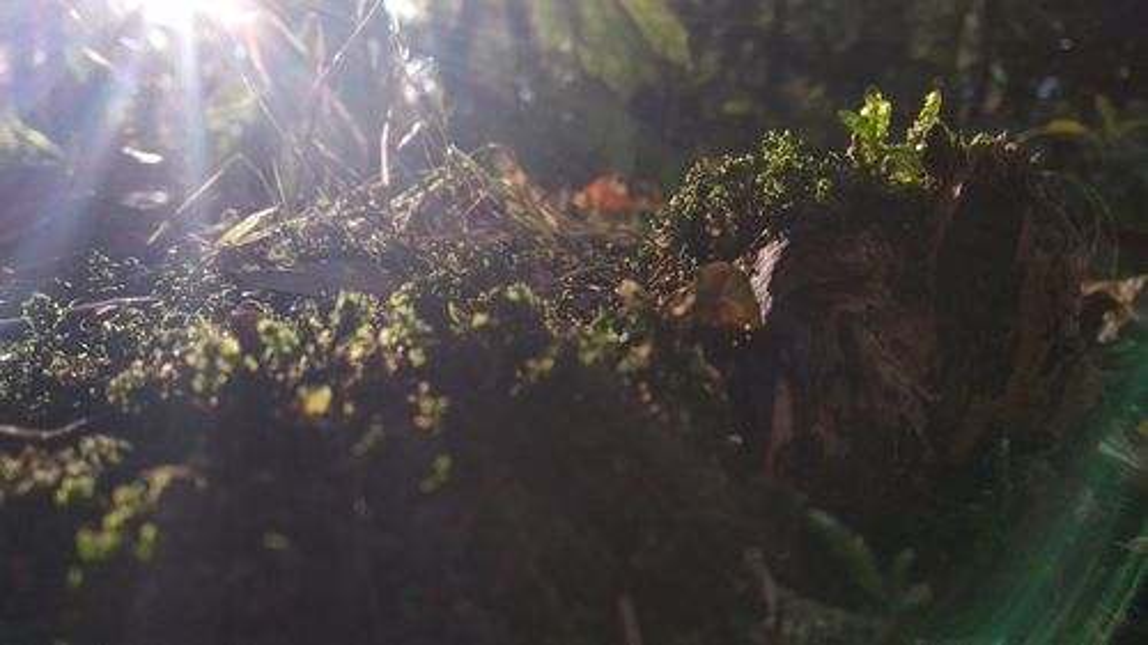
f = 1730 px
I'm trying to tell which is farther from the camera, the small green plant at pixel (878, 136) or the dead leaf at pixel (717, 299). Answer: The small green plant.
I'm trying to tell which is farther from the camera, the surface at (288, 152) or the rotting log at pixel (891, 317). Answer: The surface at (288, 152).
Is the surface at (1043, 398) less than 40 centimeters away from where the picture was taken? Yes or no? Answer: No.
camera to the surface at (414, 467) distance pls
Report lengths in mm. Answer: 555 millimeters.
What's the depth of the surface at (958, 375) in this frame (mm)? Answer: 709 millimeters.
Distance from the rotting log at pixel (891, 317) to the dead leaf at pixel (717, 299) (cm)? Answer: 9.0 centimeters.
